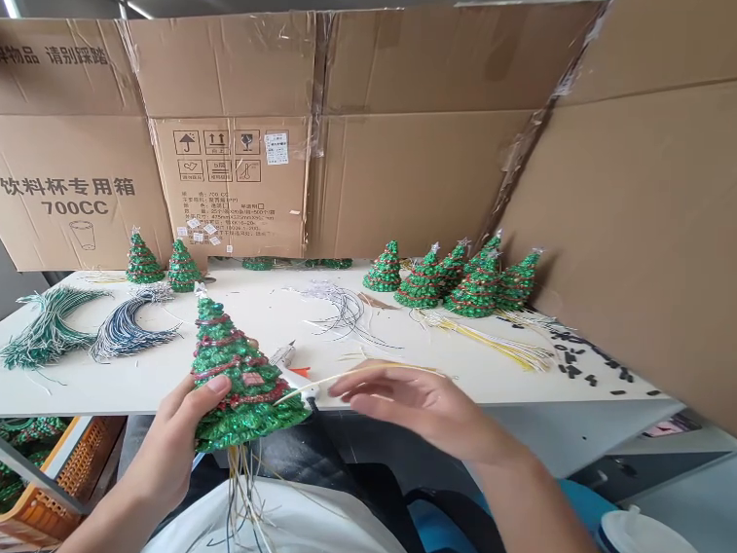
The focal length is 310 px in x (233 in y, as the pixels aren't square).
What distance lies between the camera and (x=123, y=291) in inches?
25.31

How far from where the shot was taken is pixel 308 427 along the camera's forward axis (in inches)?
21.52

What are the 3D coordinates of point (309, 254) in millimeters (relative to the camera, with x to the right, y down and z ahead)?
(-172, -85, 906)

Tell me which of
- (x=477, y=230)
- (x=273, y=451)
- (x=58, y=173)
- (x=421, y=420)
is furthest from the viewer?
(x=477, y=230)

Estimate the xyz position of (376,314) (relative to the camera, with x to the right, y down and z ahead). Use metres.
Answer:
(0.015, 0.118, 0.743)

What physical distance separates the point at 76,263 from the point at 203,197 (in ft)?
1.512

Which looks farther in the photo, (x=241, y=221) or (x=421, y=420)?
(x=241, y=221)

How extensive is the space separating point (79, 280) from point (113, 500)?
771 mm

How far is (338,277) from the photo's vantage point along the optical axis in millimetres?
930

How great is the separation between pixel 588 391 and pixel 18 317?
107.2 cm

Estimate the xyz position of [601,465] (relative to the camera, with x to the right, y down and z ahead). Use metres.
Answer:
(0.487, 0.553, 0.814)

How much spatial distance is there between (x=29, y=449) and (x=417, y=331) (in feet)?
4.250

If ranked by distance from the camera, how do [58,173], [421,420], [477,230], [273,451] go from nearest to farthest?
[421,420]
[273,451]
[58,173]
[477,230]

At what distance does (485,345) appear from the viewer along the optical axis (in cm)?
68.3

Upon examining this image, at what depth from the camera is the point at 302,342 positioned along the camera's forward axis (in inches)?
22.01

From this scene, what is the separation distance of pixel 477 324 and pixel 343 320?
291mm

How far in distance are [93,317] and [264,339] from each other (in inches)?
15.64

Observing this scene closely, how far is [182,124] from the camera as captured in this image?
0.651 meters

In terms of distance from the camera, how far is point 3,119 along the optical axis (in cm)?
51.6

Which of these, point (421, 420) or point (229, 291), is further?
point (229, 291)

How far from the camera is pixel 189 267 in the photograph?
2.253ft

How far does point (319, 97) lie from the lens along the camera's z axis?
693 mm
